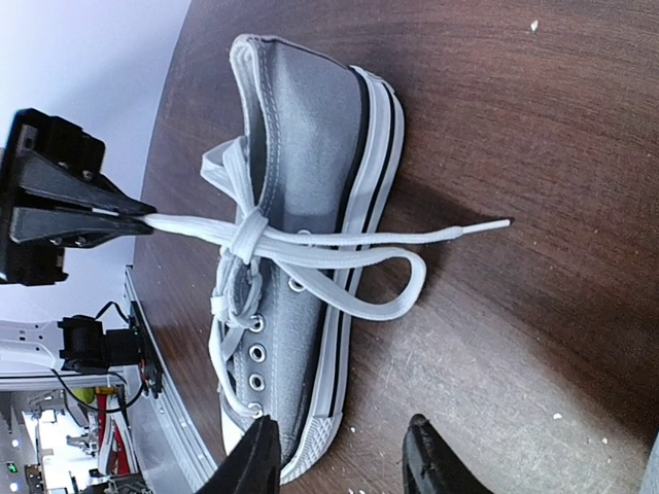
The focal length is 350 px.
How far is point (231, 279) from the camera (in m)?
0.14
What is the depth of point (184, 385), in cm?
37.4
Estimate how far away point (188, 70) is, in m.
0.41
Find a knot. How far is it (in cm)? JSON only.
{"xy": [252, 226], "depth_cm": 12.9}
